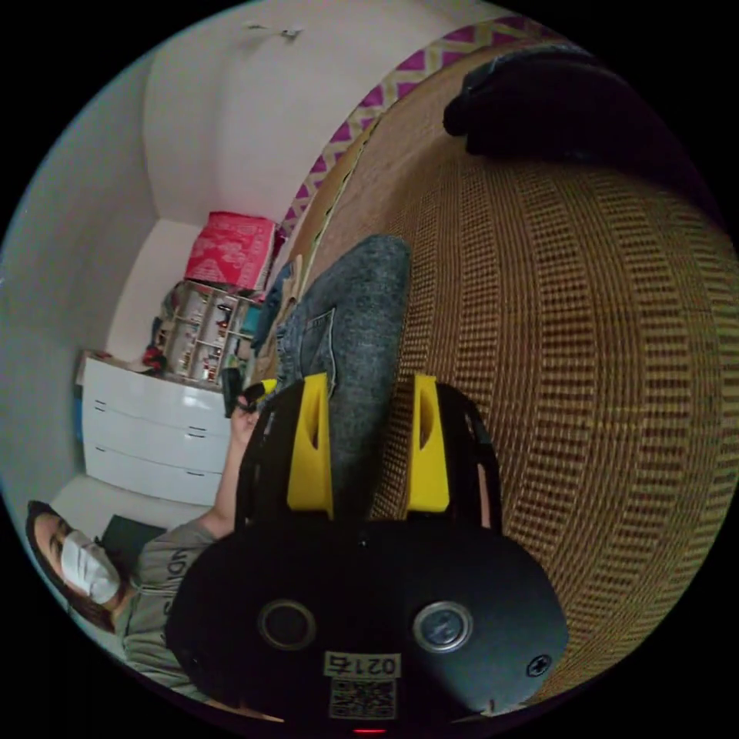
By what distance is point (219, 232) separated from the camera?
1.916 meters

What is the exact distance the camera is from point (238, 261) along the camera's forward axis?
2.053m
